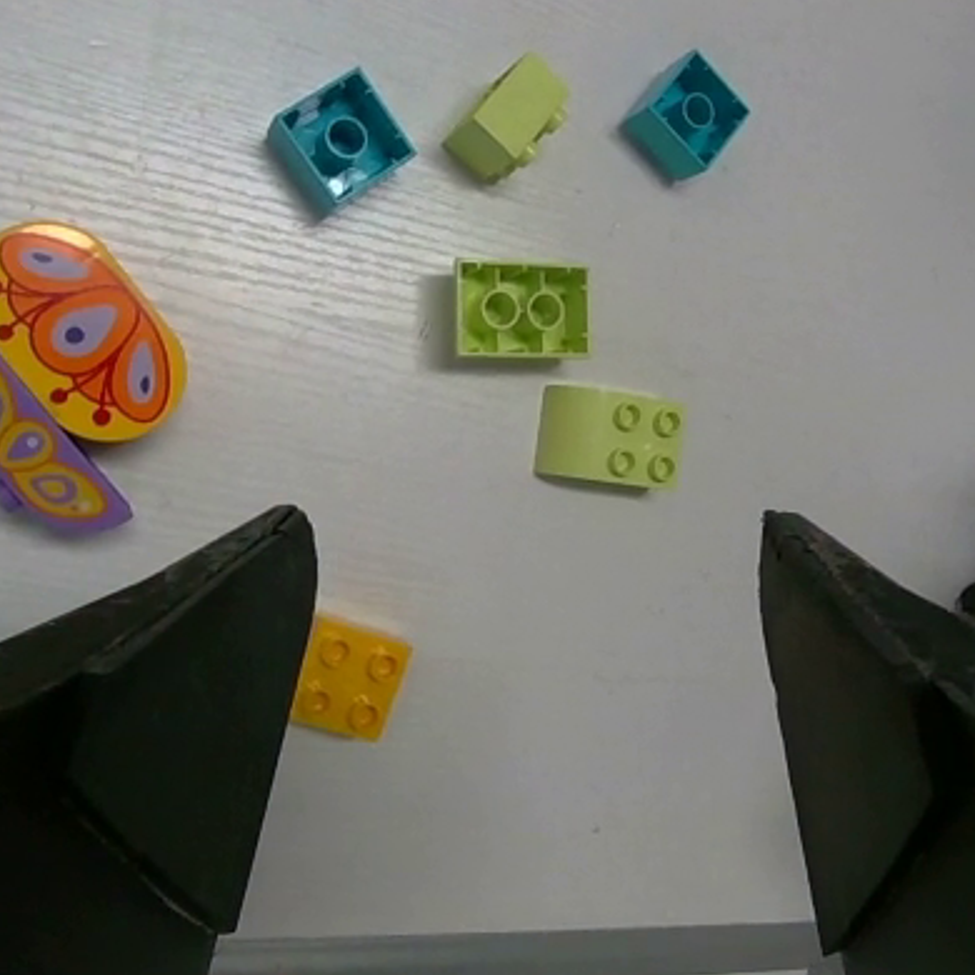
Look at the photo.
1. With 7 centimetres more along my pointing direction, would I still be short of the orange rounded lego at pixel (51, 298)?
Yes
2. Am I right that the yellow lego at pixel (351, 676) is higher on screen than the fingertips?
No.
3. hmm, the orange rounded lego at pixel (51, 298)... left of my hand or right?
Left for the orange rounded lego at pixel (51, 298).
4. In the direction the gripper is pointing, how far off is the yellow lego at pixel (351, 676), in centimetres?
Roughly 4.9 centimetres.
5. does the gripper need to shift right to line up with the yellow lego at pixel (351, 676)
No
